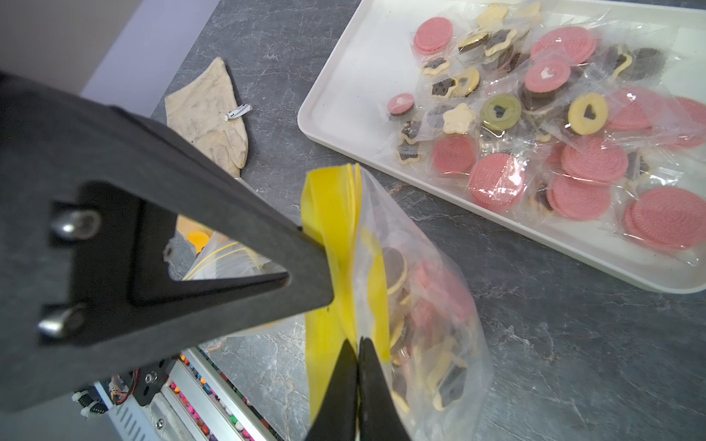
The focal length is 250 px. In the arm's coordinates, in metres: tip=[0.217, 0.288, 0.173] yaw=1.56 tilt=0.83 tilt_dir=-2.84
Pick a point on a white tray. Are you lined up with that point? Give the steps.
White tray: at (371, 69)
Where the gripper would land if it went straight down: (408, 322)
Offset right in the image ≈ -0.030 m
Offset up in the image ≈ 0.289 m
Image right, in the arm's axes = (cos(yaw), sin(yaw)) = (cos(1.56), sin(1.56)) = (0.011, 1.000)
Image up, in the arm's axes = (-sin(yaw), cos(yaw)) = (-1.000, 0.011)
Move = offset right * image right + offset up * image up = -0.030 * (0.011, 1.000) + 0.289 * (-1.000, 0.011) = (-0.289, -0.027) m
Target = tip + move = (0.217, 0.288) + (-0.289, -0.027) = (-0.072, 0.261) m
Length of the move = sqrt((-0.289)^2 + (-0.027)^2) = 0.290 m
Lined up (within 0.02 m)? 0.290 >= 0.02, so no
